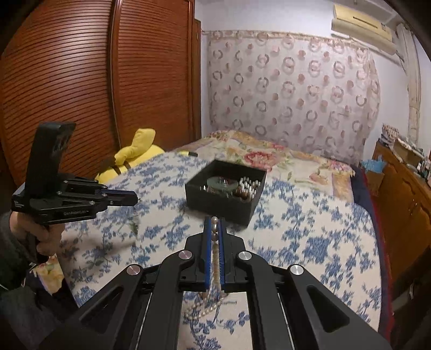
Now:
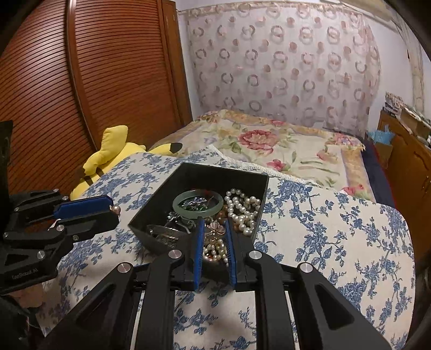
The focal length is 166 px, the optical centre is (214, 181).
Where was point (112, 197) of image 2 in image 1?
[153, 177]
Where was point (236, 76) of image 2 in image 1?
[246, 100]
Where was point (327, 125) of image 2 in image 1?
[325, 153]
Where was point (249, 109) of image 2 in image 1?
[255, 132]
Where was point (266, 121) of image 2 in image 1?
[269, 144]
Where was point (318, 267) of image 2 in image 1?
[295, 224]
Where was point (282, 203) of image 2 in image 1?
[274, 191]
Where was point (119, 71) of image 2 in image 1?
[150, 81]
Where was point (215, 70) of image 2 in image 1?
[228, 93]
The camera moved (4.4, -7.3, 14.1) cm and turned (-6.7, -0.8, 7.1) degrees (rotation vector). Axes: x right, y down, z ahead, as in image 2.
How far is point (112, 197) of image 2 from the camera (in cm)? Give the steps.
Match in image 1: (153, 177)
Lens distortion: too large to triangulate
Estimated depth: about 29.0 cm
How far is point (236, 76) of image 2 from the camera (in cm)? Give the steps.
Match in image 1: (246, 100)
Lens distortion: too large to triangulate
Estimated depth: about 167.1 cm
